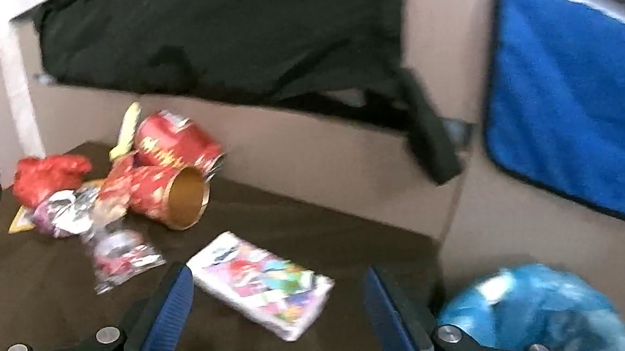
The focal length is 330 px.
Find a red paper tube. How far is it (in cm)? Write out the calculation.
Position in the image: (166, 194)
Edges: (166, 225), (167, 166)
Apparent size = √((167 − 166)² + (225 − 166)²) = 59 px
Actual size ≈ 5.9 cm
Depth = focal length × actual size / apparent size = 330 × 5.9 / 59 = 33.0 cm
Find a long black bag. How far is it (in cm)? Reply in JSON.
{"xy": [225, 38], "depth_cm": 32.2}
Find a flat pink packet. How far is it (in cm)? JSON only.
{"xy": [263, 283], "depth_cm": 24.6}
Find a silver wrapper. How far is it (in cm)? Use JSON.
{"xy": [122, 254], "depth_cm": 28.4}
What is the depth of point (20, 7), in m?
0.492
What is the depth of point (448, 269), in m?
0.326
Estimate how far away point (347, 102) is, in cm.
31.2
